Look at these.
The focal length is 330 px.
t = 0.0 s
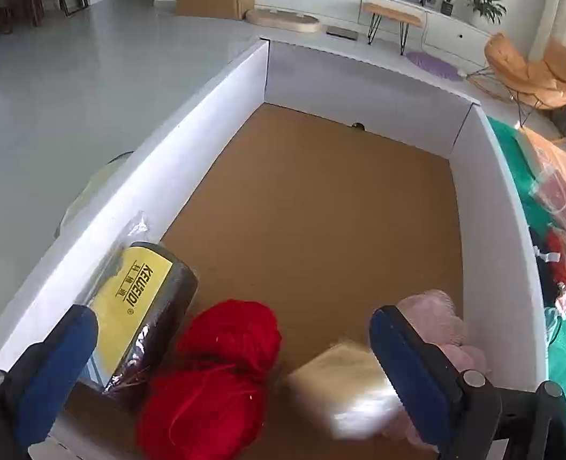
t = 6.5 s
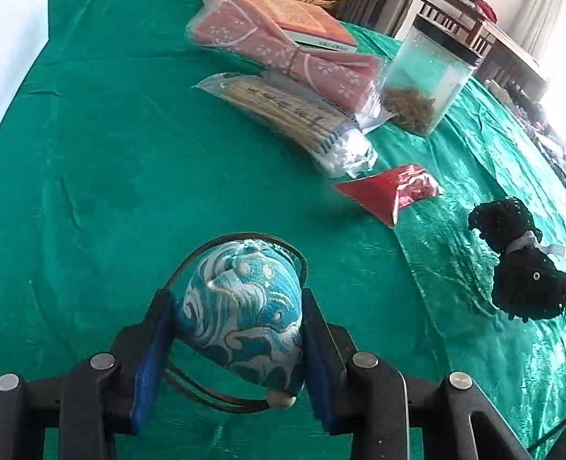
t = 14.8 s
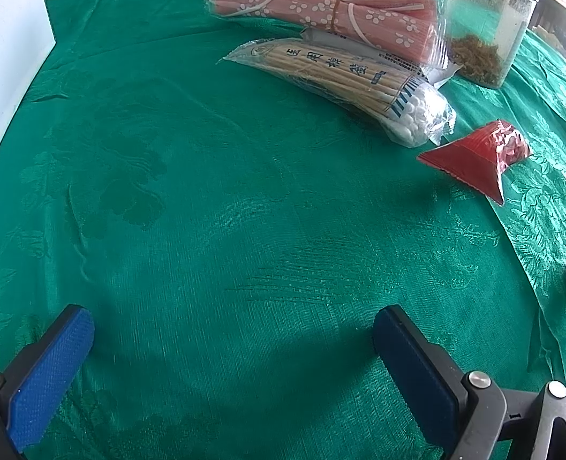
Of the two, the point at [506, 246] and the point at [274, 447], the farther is the point at [506, 246].
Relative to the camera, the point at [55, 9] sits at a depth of 27.6 centimetres.
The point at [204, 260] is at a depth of 12.2 centimetres.
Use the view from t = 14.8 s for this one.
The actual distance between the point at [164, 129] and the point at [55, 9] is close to 34.1 centimetres.
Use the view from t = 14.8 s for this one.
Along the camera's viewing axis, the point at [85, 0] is 28.8 centimetres out.
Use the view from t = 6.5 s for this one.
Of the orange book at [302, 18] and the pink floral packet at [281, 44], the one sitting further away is the orange book.
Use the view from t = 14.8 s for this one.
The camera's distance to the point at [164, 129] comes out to 15.8 centimetres.
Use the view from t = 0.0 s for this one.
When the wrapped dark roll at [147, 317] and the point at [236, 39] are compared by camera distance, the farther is the point at [236, 39].
